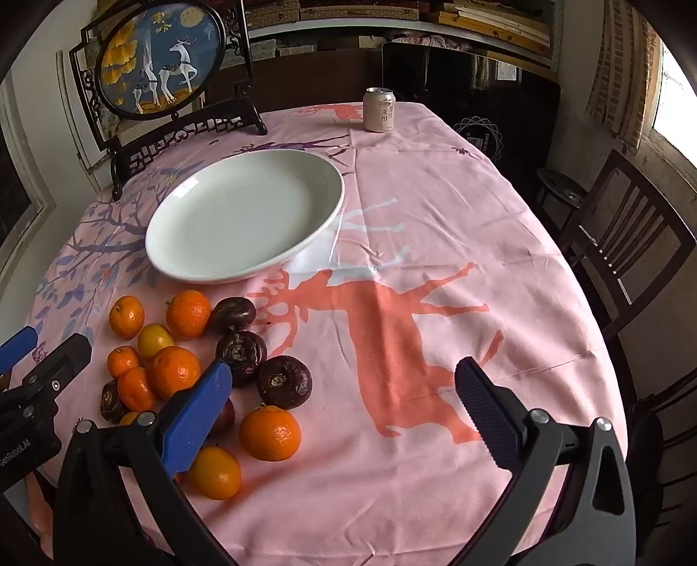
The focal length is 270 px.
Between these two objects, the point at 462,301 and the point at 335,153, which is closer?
the point at 462,301

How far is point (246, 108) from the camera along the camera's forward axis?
0.497 m

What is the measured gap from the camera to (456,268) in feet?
0.825

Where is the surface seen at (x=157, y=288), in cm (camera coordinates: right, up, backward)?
(-21.3, -0.5, -25.1)

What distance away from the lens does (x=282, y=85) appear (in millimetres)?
940

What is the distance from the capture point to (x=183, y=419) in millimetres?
65

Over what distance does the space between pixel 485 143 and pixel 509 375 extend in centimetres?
129.0

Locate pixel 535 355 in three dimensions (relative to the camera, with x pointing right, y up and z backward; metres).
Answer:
(0.166, -0.062, -0.184)

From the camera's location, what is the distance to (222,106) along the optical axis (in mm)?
468

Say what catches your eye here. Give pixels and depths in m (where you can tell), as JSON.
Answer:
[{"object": "drink can", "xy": [380, 109], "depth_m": 0.436}, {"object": "empty white plate", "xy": [244, 213], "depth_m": 0.313}, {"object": "dark stand", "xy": [161, 65]}]

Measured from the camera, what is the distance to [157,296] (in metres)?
0.245

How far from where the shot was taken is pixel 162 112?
0.398m

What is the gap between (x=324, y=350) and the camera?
20.9cm

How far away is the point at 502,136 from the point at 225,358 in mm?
1440

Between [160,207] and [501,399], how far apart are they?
1.327 feet

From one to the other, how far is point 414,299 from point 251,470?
193 mm

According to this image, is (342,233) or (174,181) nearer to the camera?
(342,233)

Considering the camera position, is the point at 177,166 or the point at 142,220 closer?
the point at 142,220
